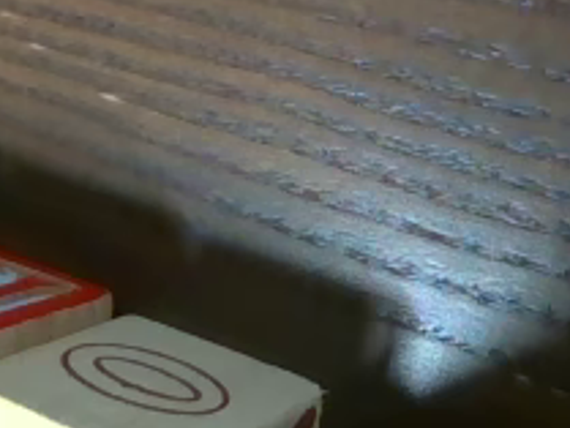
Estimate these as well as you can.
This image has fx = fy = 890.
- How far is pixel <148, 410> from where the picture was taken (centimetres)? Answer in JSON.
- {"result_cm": 9}
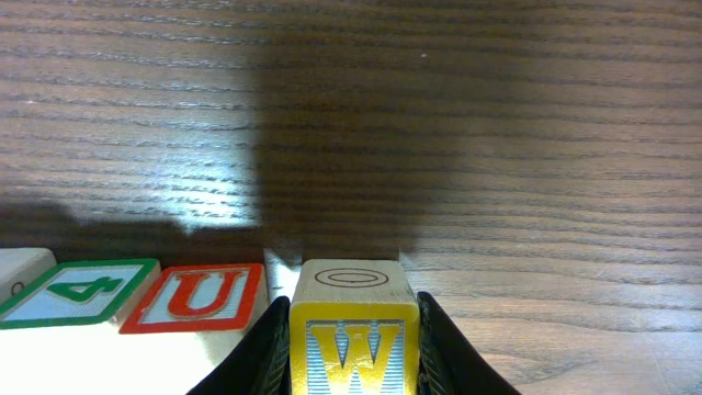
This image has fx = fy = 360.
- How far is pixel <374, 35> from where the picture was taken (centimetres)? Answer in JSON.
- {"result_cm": 9}
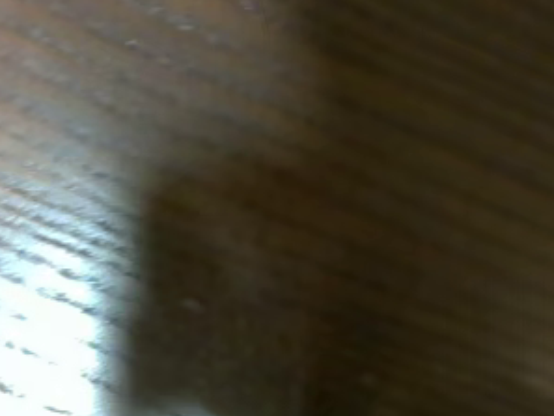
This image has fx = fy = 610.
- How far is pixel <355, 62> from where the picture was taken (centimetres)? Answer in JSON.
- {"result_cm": 9}
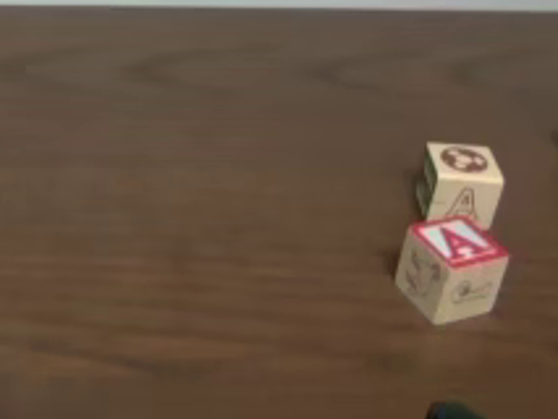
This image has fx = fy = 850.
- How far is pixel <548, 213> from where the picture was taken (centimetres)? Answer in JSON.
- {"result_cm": 44}
